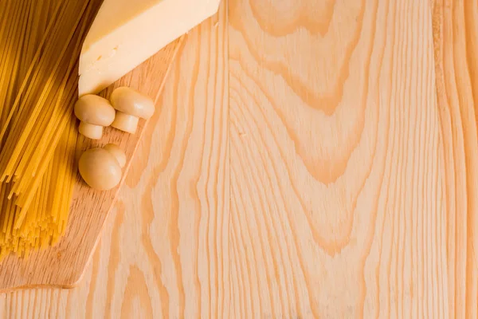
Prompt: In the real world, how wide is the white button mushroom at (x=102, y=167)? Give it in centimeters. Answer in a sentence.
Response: I'd put it at 2.5 cm.

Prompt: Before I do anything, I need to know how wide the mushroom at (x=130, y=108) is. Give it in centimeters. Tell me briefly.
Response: Approximately 2.6 cm.

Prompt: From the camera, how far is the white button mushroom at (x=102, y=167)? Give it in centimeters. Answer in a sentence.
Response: The depth is 46.1 cm.

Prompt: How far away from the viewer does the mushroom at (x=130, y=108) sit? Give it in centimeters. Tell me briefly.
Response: 47.3 cm or so.

